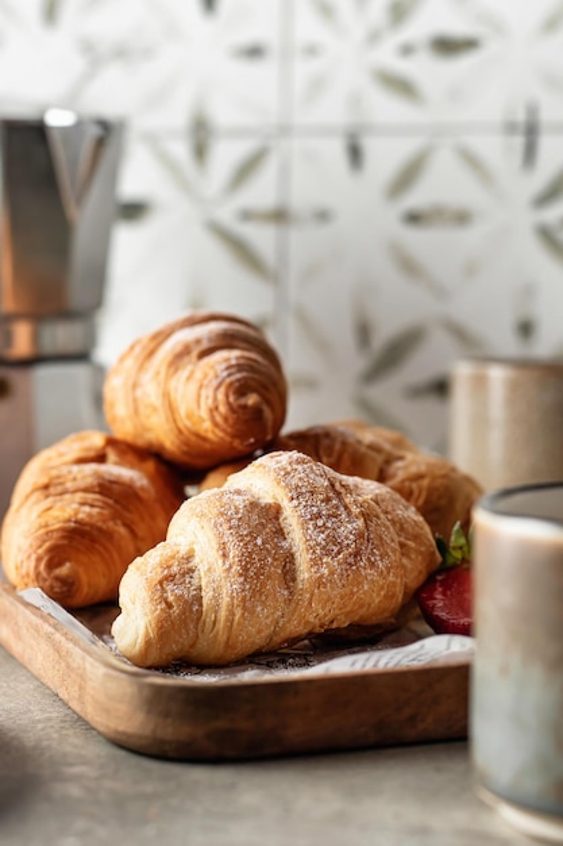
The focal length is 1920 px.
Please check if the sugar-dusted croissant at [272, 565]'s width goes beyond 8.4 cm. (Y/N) N
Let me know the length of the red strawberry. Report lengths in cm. 4.3
